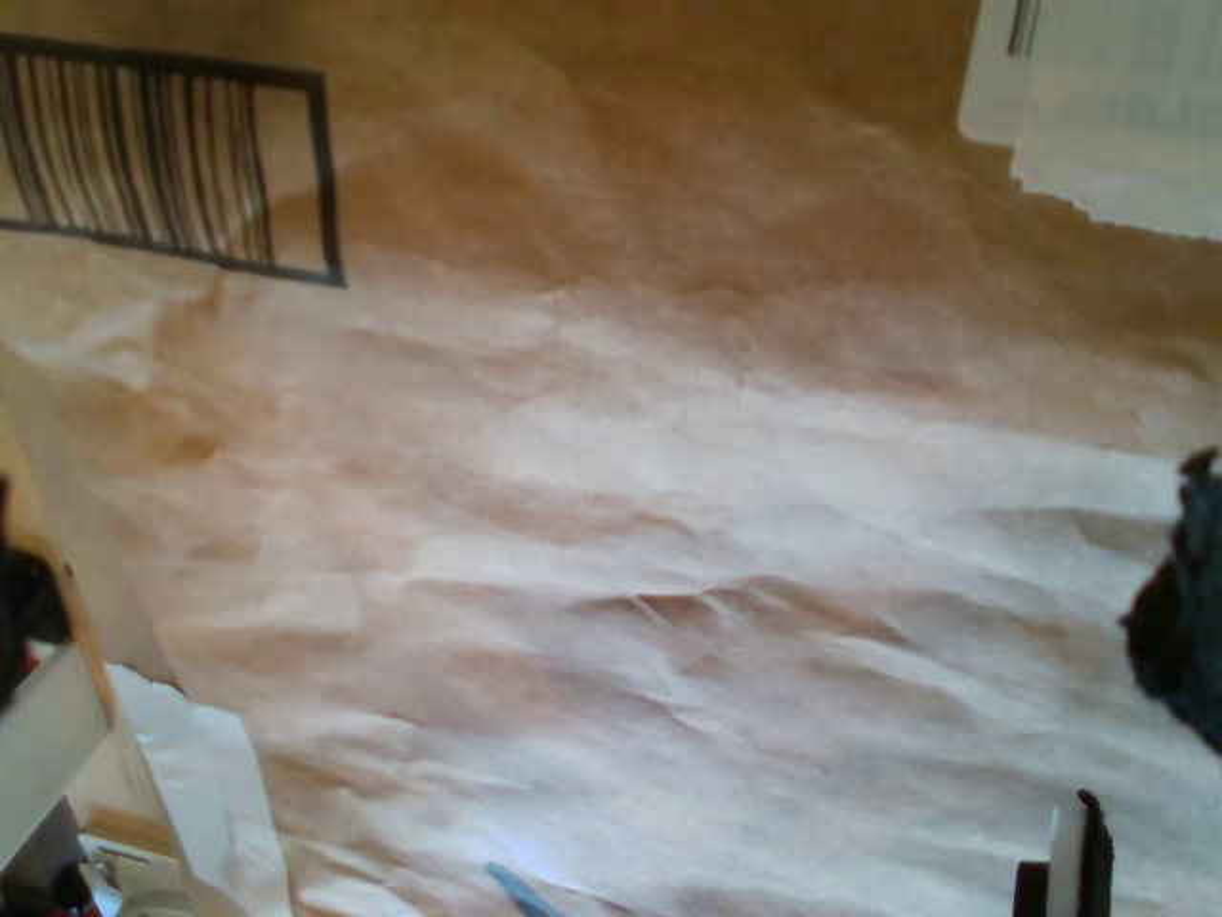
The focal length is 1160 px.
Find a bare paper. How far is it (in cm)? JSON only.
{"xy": [669, 572], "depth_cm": 26.4}
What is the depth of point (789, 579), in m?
0.256
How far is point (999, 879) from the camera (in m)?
0.302
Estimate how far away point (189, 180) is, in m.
0.204
